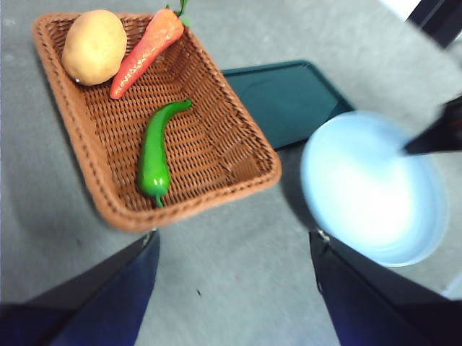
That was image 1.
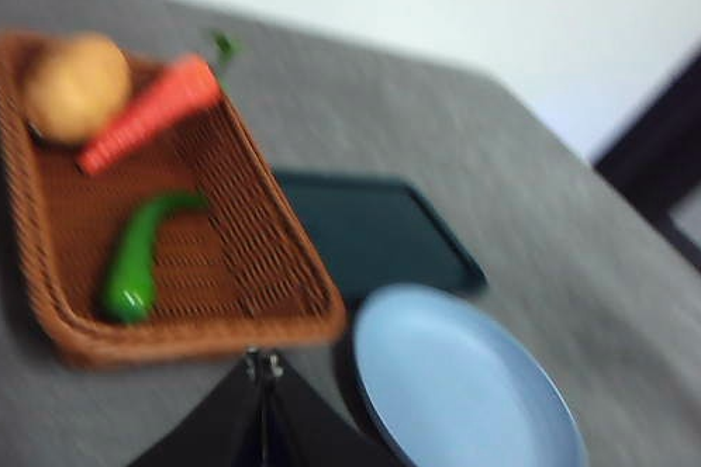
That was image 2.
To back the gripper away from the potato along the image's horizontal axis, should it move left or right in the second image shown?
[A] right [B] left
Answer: A
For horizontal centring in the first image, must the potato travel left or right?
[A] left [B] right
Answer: B
